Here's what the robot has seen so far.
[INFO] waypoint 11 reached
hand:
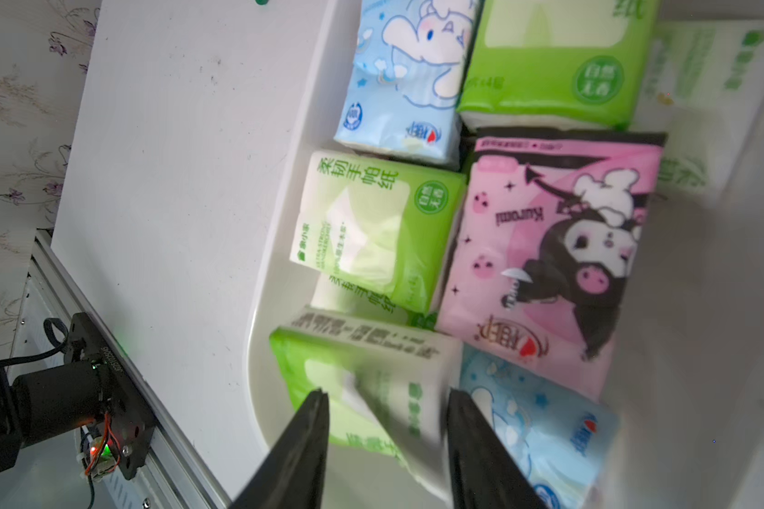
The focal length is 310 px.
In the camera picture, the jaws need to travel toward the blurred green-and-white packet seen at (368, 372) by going up.
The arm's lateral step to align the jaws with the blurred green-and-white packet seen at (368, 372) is 0.4 centimeters to the left.
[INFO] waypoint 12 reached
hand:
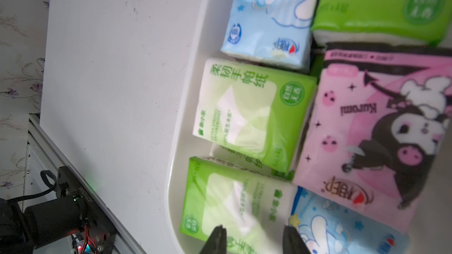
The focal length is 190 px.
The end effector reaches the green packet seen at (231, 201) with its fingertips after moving 1.1 centimeters to the left, 0.2 centimeters up and 2.1 centimeters forward.
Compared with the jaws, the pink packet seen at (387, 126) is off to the right.
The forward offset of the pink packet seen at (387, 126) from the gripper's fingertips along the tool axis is 0.9 centimeters.
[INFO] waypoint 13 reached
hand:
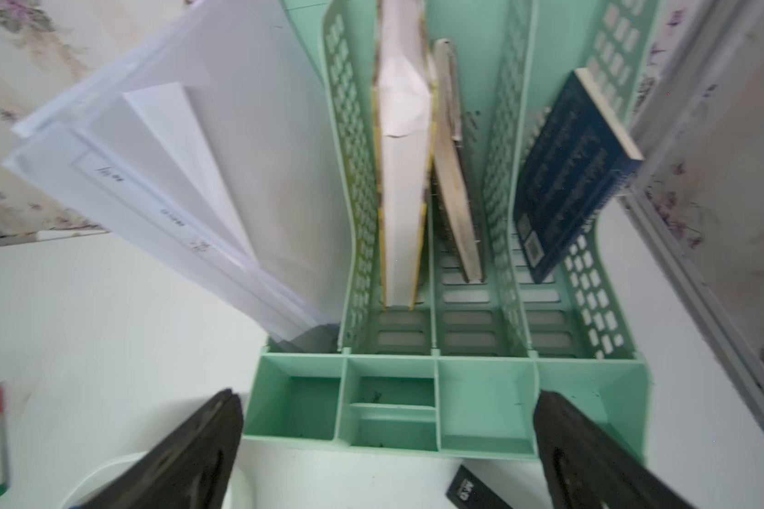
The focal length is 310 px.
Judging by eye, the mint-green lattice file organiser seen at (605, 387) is 28.3 centimeters from the camera.
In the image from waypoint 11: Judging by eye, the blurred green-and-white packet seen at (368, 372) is 9.3 centimeters from the camera.
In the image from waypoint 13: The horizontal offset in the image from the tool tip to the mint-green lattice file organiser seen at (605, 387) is 20.7 centimeters to the right.
